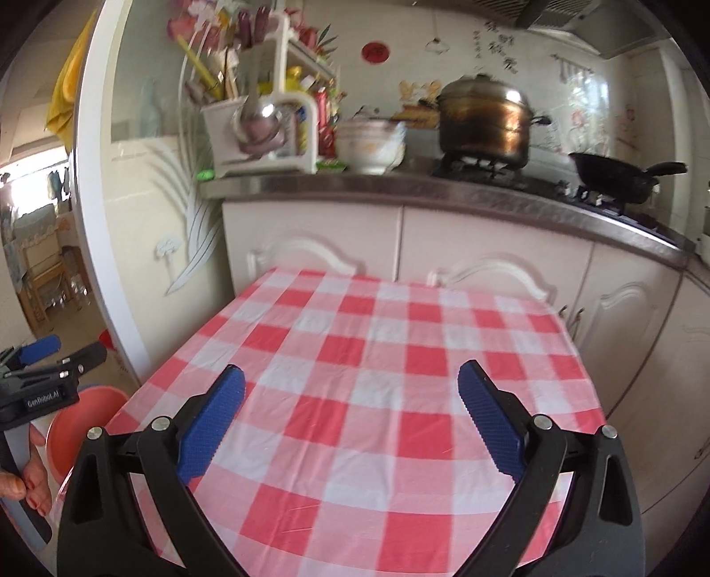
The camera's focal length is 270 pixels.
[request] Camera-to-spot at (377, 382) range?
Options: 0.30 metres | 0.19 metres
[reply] 0.30 metres
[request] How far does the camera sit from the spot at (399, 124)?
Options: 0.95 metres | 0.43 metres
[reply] 0.43 metres
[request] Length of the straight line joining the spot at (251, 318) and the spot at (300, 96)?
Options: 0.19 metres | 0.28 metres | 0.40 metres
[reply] 0.40 metres
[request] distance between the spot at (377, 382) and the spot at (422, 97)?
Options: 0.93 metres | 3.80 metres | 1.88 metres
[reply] 0.93 metres
